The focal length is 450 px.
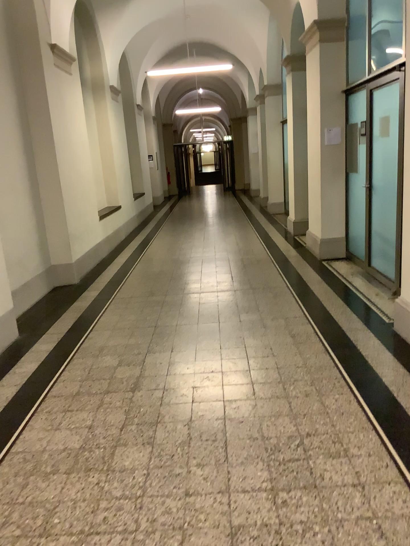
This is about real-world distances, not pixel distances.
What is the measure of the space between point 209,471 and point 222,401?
670 millimetres

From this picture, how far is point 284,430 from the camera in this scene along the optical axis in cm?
252

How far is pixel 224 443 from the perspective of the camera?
8.05 feet

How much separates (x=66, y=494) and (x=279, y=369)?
1658 millimetres

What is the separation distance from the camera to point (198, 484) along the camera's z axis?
216cm

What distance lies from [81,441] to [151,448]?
16.6 inches

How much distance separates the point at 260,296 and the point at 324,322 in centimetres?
97

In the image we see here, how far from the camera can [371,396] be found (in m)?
2.78

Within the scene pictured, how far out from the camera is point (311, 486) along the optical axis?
209cm

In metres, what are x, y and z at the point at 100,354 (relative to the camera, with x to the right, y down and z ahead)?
(-0.85, 0.72, 3.73)

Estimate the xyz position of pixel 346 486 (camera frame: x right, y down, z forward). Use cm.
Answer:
(65, 100, 208)

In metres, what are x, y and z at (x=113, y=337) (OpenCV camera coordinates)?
(-0.82, 0.63, 4.08)

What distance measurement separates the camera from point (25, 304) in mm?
4633

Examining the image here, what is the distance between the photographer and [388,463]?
7.25ft

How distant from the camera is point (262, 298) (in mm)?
4805

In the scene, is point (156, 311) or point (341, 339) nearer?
point (341, 339)

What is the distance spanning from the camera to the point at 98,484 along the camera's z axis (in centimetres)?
221

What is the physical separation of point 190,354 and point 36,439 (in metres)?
1.35

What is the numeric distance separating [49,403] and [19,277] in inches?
87.4
